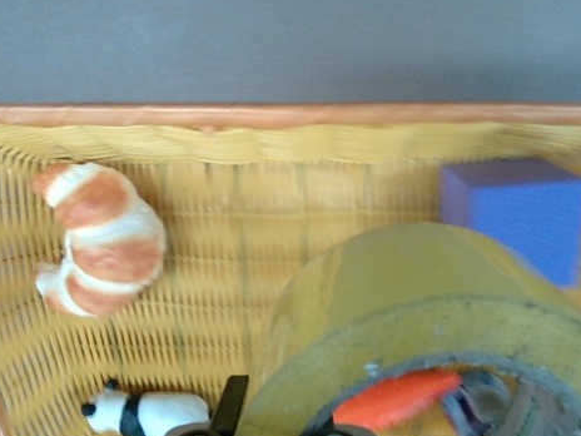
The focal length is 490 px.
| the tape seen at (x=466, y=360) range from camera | 107 mm |
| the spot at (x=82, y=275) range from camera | 289 mm |
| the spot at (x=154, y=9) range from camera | 294 mm |
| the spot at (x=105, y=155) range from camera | 307 mm |
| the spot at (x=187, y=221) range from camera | 325 mm |
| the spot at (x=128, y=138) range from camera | 275 mm |
